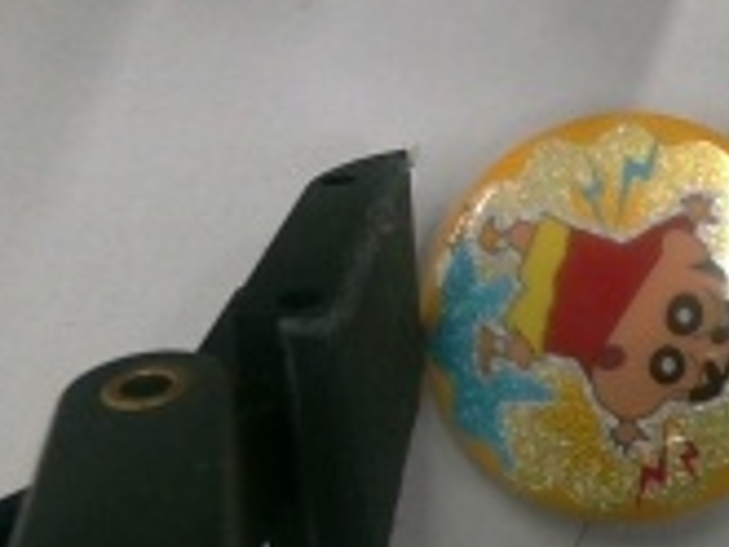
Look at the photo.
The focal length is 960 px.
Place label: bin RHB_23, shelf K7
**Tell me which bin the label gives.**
Bin RHB_23

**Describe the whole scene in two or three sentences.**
A dark gripper part with a brass-coloured ring in it reaches in from the lower left over a pale surface. Beside it on the right is a shiny round badge with a yellow-orange rim, showing a cartoon child in a red top and yellow shorts. The badge is cut off by the right edge of the photo.

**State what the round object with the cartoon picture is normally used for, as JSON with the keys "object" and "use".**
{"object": "round cartoon badge", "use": "pinning onto clothes or bags as decoration"}

**Which is at a greater distance from the camera, the spot at pixel (240, 399) or the spot at pixel (205, 258)?**
Farther: the spot at pixel (205, 258)

**depth from camera for the spot at pixel (15, 438)
No need to be exact.**
Approximately 11cm.

**What depth does the camera see the round yellow cartoon badge near (629, 315) at? No need to be exact.**
It's roughly 10cm from the lens.

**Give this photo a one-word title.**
Badge

